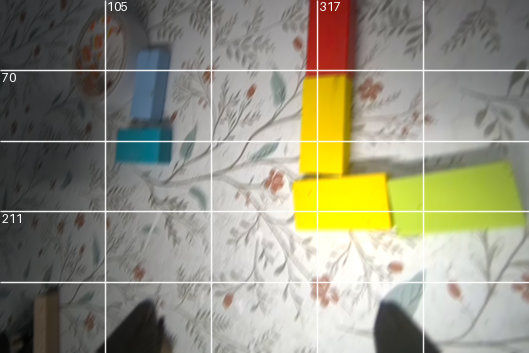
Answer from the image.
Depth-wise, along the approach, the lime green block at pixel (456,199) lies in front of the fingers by 8 centimetres.
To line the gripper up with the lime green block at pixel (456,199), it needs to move 10 centimetres right.
